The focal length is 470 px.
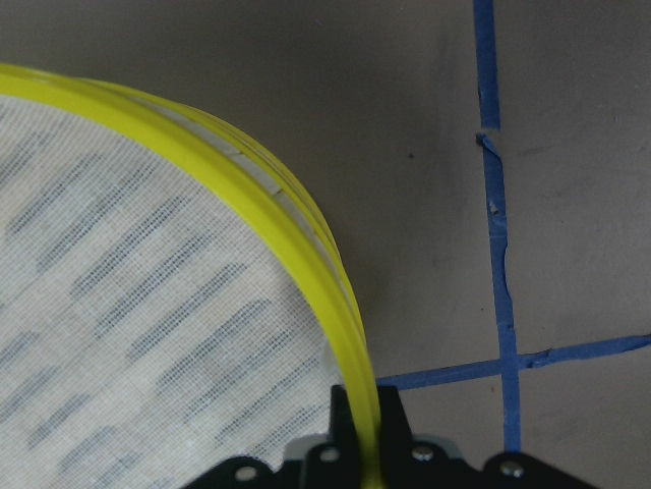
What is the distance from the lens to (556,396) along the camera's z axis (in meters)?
0.279

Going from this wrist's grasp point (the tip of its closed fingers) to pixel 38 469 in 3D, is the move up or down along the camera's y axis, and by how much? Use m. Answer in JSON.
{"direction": "down", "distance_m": 0.024}

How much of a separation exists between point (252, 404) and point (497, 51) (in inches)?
7.89

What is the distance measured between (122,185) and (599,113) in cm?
23.2

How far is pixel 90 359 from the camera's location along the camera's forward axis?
16.3 centimetres

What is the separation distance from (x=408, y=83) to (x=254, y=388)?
163 mm

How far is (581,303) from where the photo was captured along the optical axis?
267 mm

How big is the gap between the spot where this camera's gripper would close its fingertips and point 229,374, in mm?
48

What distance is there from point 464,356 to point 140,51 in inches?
9.19

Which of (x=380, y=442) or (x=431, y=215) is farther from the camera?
(x=431, y=215)

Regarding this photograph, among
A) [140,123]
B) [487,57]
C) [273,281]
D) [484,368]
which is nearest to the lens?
[140,123]

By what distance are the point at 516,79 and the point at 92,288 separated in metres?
0.215

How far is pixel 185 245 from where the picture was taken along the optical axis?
0.154m

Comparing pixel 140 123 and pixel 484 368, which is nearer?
pixel 140 123

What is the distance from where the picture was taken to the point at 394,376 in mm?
271

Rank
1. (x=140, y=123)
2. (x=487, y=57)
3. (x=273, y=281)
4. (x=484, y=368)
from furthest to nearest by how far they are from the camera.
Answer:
(x=484, y=368) > (x=487, y=57) > (x=273, y=281) > (x=140, y=123)

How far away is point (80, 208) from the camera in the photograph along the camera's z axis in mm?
150

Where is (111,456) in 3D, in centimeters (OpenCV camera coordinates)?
(-7.8, 7.7, 17.0)

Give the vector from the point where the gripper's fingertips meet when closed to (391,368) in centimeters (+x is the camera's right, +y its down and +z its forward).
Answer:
(2.4, 1.3, 11.0)

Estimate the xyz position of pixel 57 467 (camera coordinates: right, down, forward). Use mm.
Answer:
(-98, 81, 171)

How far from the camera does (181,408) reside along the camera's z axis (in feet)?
0.547

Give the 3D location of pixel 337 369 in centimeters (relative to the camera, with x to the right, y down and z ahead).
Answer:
(0.3, 4.3, 16.1)

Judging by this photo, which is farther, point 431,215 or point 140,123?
point 431,215

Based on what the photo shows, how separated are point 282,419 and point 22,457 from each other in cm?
9.5

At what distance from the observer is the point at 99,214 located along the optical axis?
0.493 feet

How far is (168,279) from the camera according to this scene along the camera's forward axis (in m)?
0.158

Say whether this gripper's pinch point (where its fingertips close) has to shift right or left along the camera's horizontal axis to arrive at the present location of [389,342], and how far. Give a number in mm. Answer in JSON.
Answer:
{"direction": "right", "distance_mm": 23}
